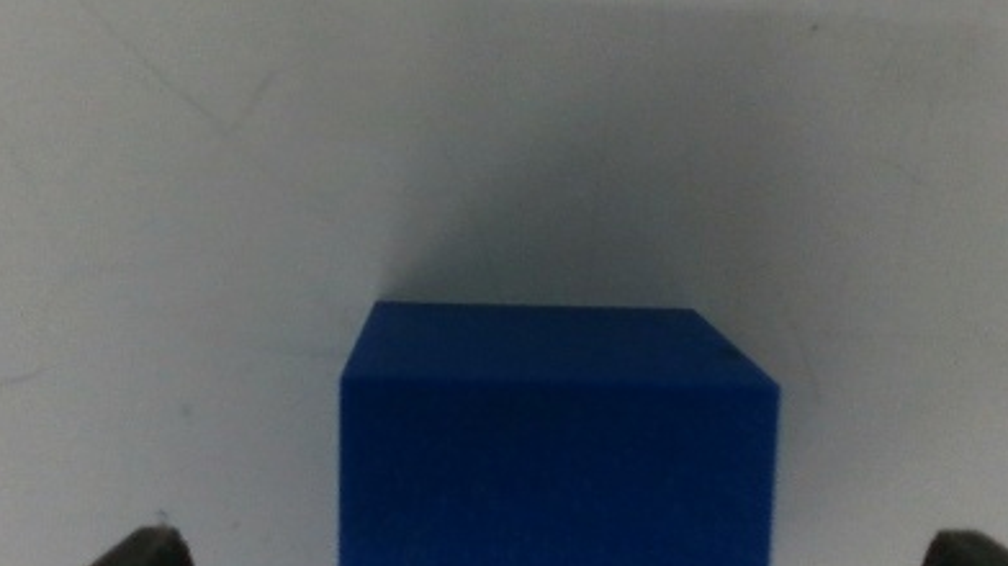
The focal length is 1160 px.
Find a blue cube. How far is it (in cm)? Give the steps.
Location: (559, 428)
Opposite edges: (340, 541), (767, 541)
Size in the image = 767 - 340 = 427 px
Real size ≈ 5.3 cm
Depth = focal length × real size / size in the image = 1160 × 5.3 / 427 = 14.4 cm
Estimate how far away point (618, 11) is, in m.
0.174
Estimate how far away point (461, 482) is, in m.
0.143
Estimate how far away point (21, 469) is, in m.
0.182
